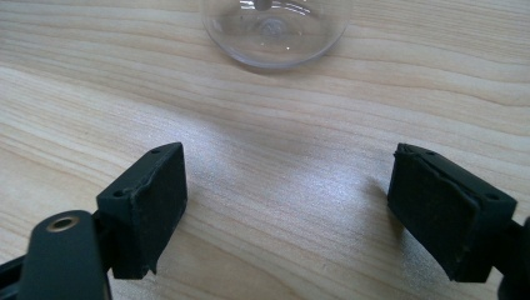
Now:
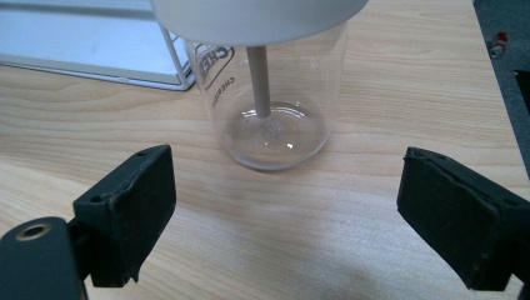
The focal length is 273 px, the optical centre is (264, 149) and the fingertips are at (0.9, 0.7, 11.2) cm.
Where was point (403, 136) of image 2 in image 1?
[424, 46]
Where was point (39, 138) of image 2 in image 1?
out of view
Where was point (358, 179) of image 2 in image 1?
[369, 88]
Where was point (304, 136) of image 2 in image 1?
[308, 38]
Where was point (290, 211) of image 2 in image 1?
[290, 117]
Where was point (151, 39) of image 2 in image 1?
out of view
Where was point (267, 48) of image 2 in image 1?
out of view
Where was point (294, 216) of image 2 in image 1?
[295, 123]
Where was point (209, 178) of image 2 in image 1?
[193, 76]
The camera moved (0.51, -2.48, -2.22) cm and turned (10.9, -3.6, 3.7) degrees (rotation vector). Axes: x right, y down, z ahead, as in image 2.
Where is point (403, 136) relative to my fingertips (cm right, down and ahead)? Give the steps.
Match in image 1: (424, 46)
Lens distortion: small
With the camera's turn undone = (424, 46) rotated by (-10.9, 3.6, -3.7) degrees = (433, 89)
Disparity in y = 89 - 136 = -47 px
Pixels from centre = 89 - 149 = -60 px
Depth = (focal length × move down - pixels from centre × move ahead) / disparity = (273 × (-2.48) - (-60) × (-2.22)) / (-47) = (-677.04 - 133.2) / (-47) = -810.24 / (-47) = 17.2 cm
Right of the camera = (x - centre x) × depth / focal length = (403 - 264) × 17.2 / 273 = 8.8 cm
Down from the camera = (y - centre y) × depth / focal length = (136 - 149) × 17.2 / 273 = -0.8 cm
From the fingertips = (right, down, depth) - fingertips = (8.8, -0.8, 17.2) - (0.9, 0.7, 11.2) = (7.9, -1.5, 6.0) cm
Would the fingertips close on that exact spot? no
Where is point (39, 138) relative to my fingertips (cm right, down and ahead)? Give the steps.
Match in image 1: out of view, so can't triangulate
Estimated depth ≈ 19.6 cm
Right of the camera ≈ -16.4 cm
Down from the camera ≈ -0.8 cm
From the fingertips = (right, down, depth) - fingertips = (-16.4, -0.8, 19.6) - (0.9, 0.7, 11.2) = (-17.3, -1.5, 8.4) cm
Would the fingertips close on that exact spot? no
